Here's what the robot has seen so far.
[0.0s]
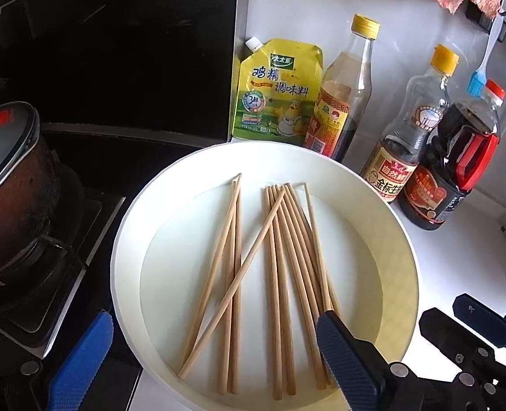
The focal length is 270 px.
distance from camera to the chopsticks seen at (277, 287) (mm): 256
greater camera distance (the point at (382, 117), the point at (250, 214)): point at (382, 117)
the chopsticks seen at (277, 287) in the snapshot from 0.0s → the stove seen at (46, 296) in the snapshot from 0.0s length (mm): 254
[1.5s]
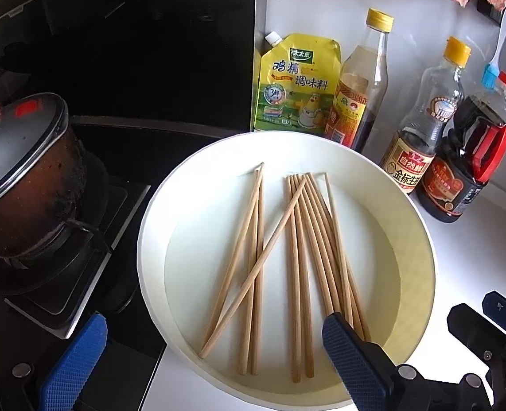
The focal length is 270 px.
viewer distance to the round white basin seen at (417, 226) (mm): 260
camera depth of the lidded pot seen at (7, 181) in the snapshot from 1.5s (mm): 152
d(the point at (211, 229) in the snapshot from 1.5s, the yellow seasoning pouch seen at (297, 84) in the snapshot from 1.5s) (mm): 273
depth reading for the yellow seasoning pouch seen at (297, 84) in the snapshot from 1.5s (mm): 400
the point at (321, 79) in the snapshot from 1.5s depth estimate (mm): 388
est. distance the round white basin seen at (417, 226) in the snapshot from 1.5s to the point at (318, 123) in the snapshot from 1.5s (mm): 233
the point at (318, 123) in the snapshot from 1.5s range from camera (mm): 422
